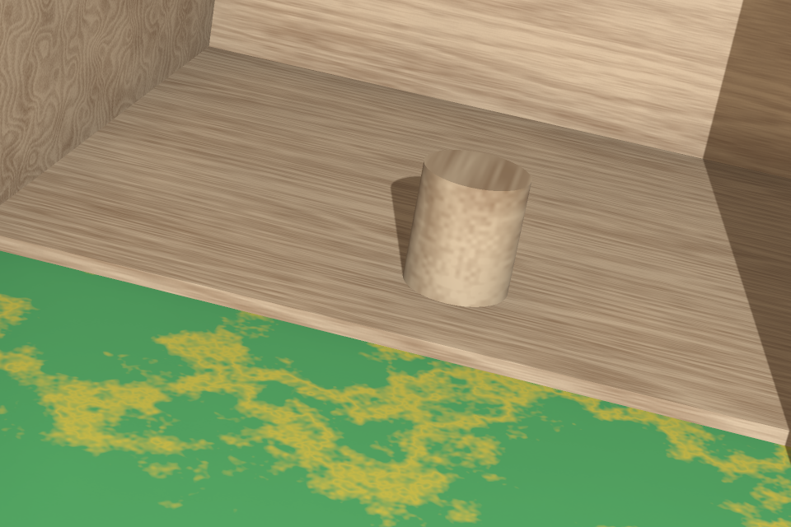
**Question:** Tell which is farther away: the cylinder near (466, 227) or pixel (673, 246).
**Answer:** pixel (673, 246)

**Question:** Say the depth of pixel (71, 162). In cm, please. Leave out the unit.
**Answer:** 70.4

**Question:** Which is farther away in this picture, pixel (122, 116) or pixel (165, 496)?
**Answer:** pixel (122, 116)

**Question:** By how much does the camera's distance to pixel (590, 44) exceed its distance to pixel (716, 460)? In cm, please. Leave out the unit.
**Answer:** 27.4

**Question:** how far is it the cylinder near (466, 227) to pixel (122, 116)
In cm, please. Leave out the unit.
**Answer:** 21.3

